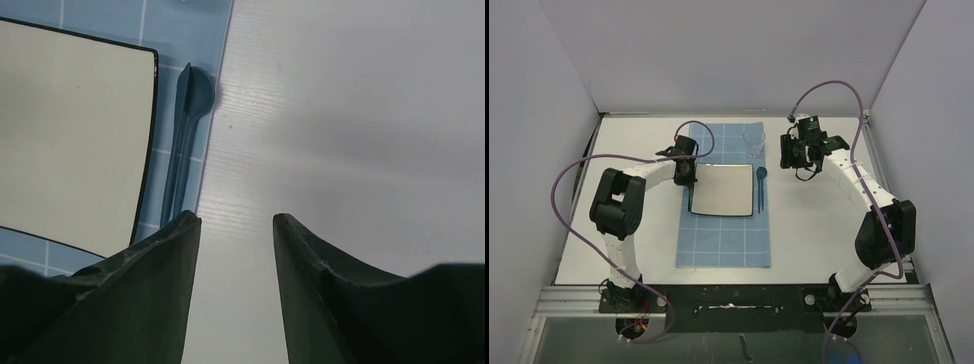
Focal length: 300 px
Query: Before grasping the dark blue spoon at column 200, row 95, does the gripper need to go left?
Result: yes
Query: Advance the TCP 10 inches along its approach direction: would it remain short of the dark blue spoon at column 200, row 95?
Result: no
